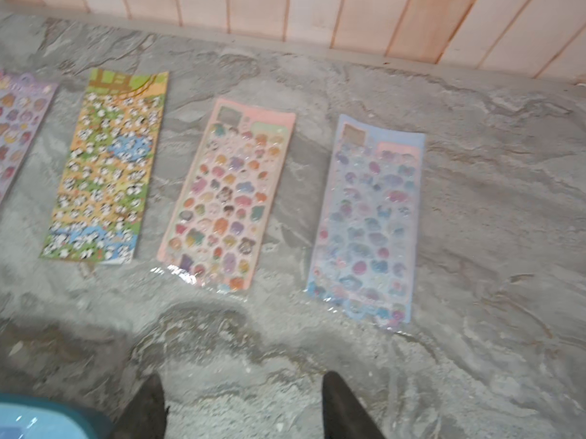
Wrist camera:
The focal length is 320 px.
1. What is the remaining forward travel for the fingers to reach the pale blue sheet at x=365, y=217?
about 22.4 cm
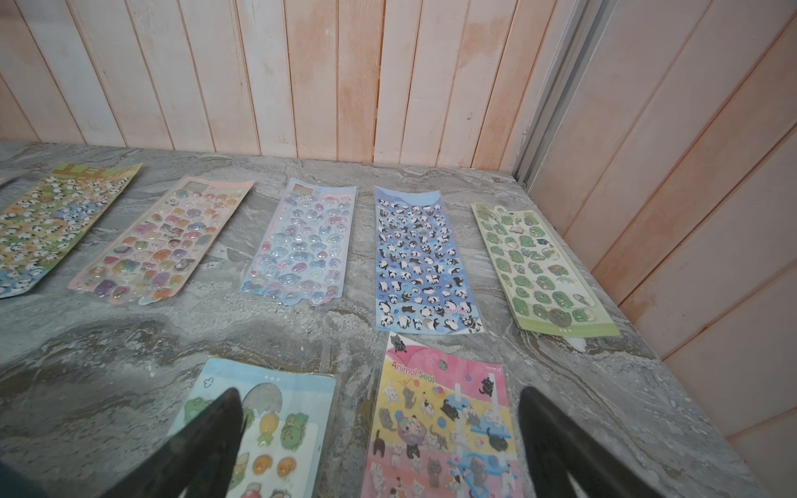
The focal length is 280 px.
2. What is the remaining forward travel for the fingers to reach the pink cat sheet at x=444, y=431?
about 5.6 cm
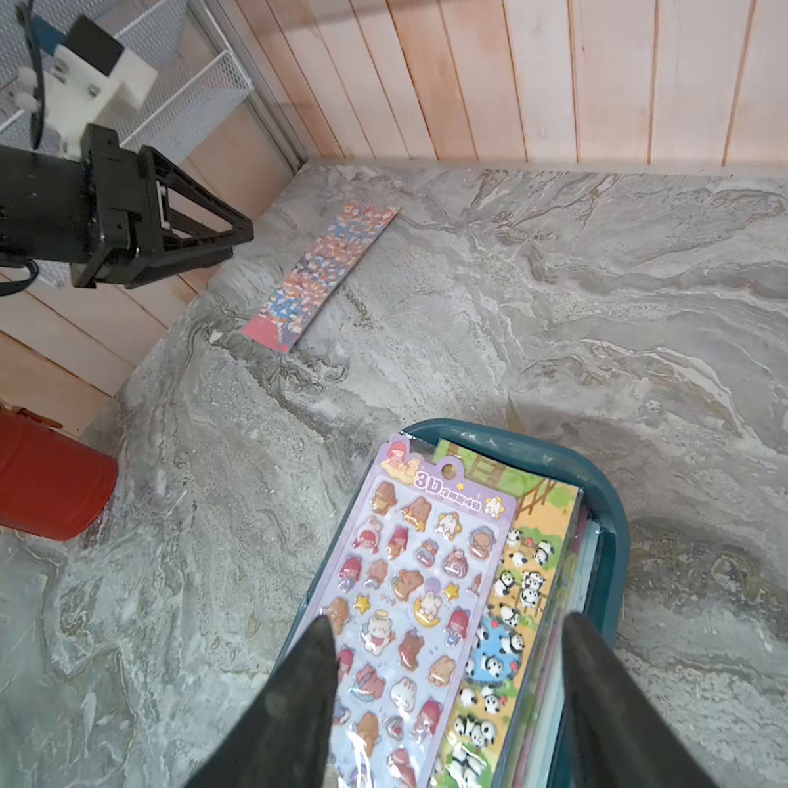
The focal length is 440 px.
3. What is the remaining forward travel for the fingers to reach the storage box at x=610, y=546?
about 11.6 cm
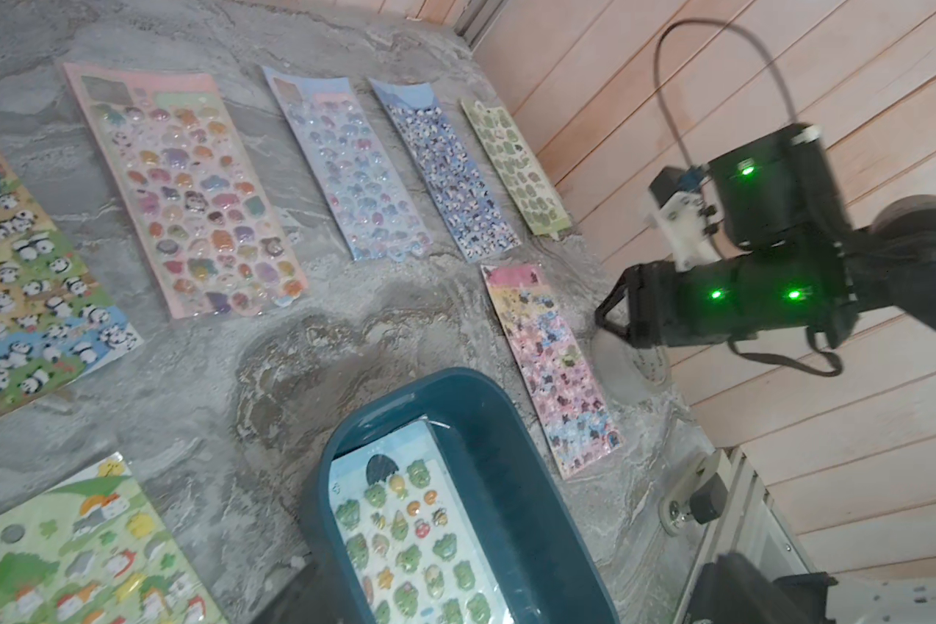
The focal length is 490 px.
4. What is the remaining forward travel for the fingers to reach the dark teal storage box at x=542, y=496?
about 20.9 cm
